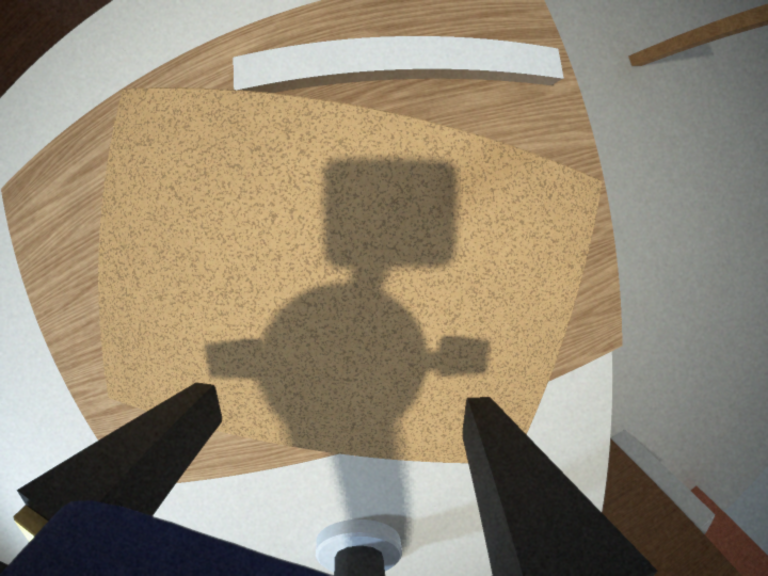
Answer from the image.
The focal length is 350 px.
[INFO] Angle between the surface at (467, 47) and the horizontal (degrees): 0
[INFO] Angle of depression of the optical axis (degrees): 76
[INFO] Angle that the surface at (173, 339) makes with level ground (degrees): 0
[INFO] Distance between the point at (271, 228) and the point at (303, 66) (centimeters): 12.0
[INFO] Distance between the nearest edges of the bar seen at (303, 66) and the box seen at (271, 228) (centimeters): 1.9
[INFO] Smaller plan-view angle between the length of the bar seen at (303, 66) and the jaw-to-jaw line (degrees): 6
